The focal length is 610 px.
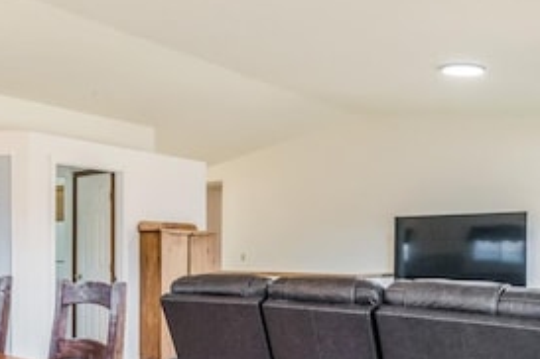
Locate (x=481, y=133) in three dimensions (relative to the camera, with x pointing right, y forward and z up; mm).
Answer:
(2318, 7408, 477)

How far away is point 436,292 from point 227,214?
6.75 m

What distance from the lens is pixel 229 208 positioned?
365 inches

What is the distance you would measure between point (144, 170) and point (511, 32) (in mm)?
3695

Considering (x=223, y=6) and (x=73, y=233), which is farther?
(x=73, y=233)

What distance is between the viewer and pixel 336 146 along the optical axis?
8.41 m

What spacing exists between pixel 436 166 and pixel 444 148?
219mm

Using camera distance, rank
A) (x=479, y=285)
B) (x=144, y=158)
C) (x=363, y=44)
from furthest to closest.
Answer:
(x=144, y=158), (x=363, y=44), (x=479, y=285)

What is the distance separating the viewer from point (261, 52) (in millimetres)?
4754

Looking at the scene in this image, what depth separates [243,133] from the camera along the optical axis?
805cm

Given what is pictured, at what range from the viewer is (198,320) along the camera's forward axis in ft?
10.9

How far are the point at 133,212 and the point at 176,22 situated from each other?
8.15 ft

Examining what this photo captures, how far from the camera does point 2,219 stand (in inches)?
200

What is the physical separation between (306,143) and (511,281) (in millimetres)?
3126

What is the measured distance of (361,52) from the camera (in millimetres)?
4615

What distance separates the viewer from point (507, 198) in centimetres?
720

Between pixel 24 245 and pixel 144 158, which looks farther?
pixel 144 158

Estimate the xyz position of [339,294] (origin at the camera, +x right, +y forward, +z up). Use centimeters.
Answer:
(31, 285, -54)

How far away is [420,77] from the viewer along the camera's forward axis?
210 inches

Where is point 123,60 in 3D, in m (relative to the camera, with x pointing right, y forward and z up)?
(-1.31, 5.40, 1.04)

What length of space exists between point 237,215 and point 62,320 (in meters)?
6.88

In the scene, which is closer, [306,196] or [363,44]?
[363,44]

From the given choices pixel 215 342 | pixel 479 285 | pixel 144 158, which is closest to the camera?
pixel 479 285
